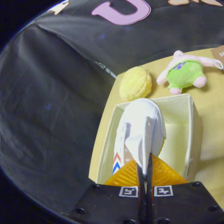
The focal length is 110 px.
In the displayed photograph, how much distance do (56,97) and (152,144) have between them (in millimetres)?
679

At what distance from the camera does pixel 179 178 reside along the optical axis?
0.068 meters

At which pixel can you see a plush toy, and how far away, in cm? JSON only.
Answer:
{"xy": [185, 72], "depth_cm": 25.3}

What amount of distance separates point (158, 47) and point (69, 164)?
1.033 metres

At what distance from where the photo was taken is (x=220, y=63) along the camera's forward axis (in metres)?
0.197

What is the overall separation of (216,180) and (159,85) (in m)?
0.472

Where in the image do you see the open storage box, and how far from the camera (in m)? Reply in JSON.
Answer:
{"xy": [193, 124], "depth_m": 0.137}

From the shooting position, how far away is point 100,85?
868 millimetres

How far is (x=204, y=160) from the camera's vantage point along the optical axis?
18.9 centimetres

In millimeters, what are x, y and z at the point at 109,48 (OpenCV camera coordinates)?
(-58, -502, 651)

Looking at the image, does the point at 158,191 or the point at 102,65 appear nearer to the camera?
the point at 158,191

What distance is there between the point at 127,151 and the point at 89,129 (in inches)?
26.65

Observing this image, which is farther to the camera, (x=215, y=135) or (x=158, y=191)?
(x=215, y=135)

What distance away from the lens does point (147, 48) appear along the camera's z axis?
1.850ft

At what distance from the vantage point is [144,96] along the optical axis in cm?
43.8

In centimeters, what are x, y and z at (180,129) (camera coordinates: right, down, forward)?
(20.3, 6.0, 27.7)

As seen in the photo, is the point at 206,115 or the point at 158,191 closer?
the point at 158,191

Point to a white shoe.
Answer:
(140, 131)

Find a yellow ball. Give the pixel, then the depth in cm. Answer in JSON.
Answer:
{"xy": [135, 83], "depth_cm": 42.7}

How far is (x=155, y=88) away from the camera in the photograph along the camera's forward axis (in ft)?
1.469

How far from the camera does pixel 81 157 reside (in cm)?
70.2
